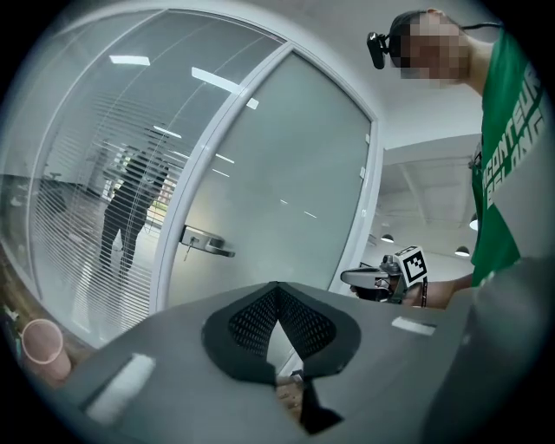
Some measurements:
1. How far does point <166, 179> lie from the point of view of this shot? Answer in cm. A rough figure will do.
38 centimeters
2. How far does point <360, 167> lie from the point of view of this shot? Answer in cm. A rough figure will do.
82 centimeters
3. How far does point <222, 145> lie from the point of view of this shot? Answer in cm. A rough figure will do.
47 centimeters
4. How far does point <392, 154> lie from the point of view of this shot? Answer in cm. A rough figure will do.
88 centimeters
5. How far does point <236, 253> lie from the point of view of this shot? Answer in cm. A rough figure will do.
54 centimeters
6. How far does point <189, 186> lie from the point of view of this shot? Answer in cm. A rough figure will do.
41 centimeters
